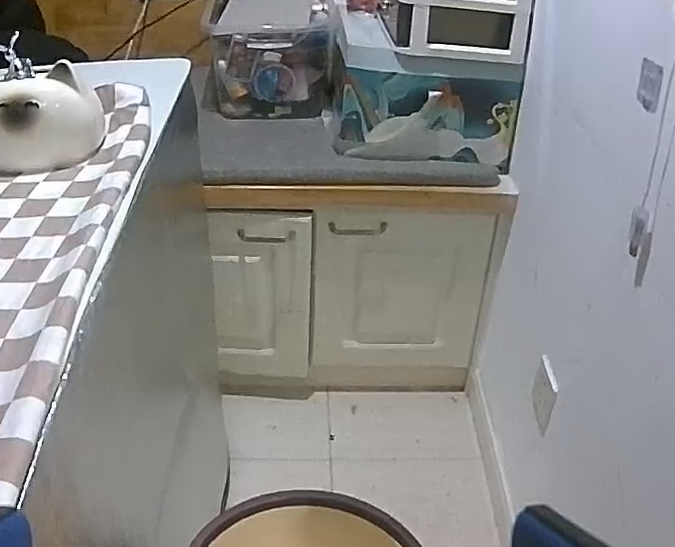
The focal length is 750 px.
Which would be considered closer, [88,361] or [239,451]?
[88,361]

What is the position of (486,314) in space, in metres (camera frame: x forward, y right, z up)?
(1.515, 0.307, -0.082)

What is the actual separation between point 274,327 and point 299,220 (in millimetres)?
255

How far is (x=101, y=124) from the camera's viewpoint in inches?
33.68

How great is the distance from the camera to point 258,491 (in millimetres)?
1377

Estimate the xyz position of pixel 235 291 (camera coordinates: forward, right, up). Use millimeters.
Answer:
(1434, -196, -34)

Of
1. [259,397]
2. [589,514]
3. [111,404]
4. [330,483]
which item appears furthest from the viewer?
[259,397]

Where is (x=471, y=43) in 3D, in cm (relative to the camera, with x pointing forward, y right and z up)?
(124.1, 23.5, 40.1)

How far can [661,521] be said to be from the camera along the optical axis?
0.737m

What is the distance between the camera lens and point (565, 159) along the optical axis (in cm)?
109.1

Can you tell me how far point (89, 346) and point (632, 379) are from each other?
62.0 cm

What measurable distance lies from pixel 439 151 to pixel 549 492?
634mm

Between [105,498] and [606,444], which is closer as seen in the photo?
[105,498]

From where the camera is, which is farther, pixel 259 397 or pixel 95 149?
pixel 259 397

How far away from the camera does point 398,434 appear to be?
152.3 cm

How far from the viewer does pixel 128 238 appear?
2.404 feet

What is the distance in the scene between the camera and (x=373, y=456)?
1.469m

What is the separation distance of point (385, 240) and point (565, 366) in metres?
0.457

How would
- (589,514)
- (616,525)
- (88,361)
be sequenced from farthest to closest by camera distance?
(589,514)
(616,525)
(88,361)

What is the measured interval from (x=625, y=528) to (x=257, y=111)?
104.8 cm

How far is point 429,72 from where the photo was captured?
1.265 m

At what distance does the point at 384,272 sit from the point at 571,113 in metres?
0.525

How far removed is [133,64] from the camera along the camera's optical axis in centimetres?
114.6
